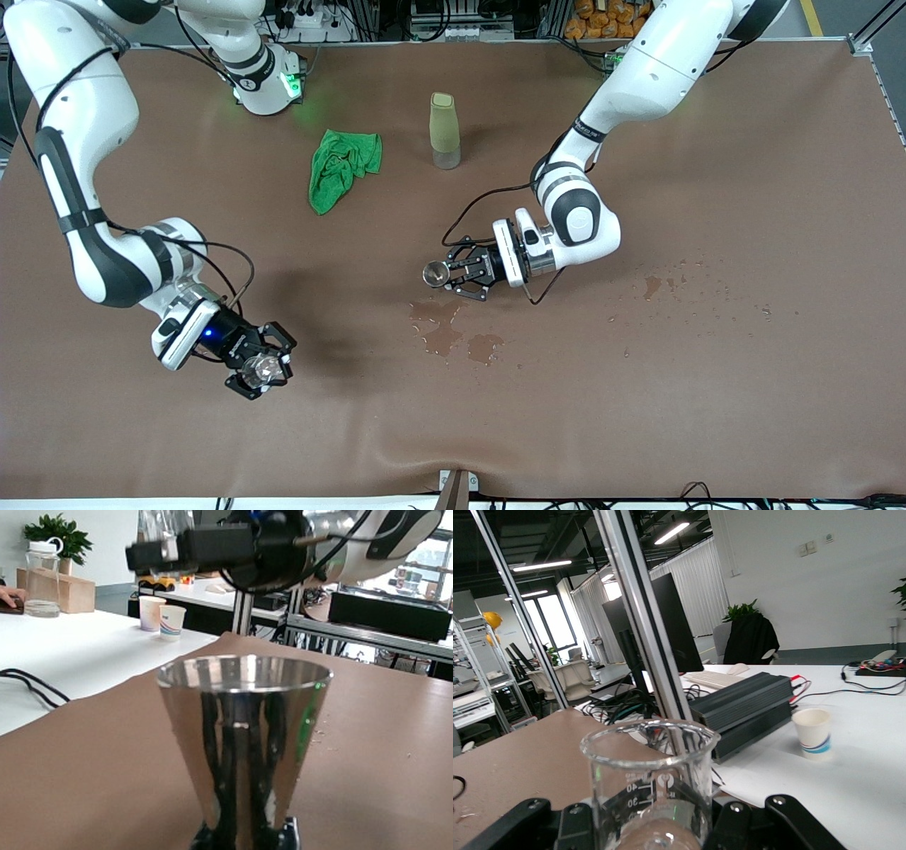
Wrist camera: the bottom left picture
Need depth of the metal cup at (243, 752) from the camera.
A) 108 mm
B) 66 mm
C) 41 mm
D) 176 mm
A
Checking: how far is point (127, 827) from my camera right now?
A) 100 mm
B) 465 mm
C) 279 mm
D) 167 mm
B
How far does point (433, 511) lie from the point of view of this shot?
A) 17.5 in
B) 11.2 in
A
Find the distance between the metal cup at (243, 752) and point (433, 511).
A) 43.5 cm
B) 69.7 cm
A
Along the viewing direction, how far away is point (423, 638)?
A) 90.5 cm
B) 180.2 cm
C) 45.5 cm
B
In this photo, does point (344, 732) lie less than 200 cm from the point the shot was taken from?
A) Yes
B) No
A
